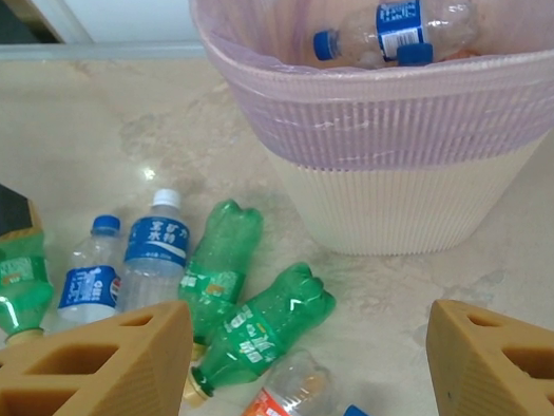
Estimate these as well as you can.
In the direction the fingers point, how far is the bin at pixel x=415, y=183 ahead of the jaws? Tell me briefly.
Roughly 0.189 meters.

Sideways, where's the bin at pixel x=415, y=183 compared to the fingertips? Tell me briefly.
That's 0.073 meters to the right.

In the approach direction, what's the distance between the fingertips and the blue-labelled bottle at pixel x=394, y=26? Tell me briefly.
The blue-labelled bottle at pixel x=394, y=26 is 0.341 meters ahead.

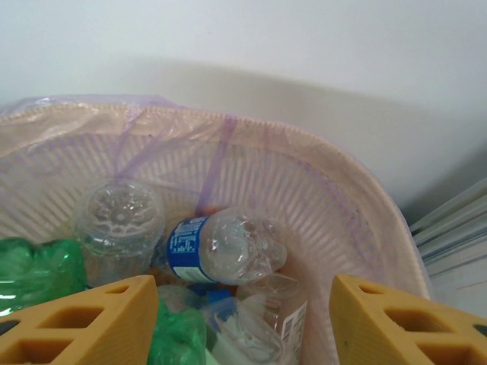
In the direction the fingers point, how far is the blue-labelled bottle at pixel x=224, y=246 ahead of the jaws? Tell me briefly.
Roughly 0.102 meters.

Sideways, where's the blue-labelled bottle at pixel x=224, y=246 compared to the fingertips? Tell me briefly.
That's 0.014 meters to the left.

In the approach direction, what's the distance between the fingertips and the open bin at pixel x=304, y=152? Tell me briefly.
The open bin at pixel x=304, y=152 is 0.103 meters ahead.

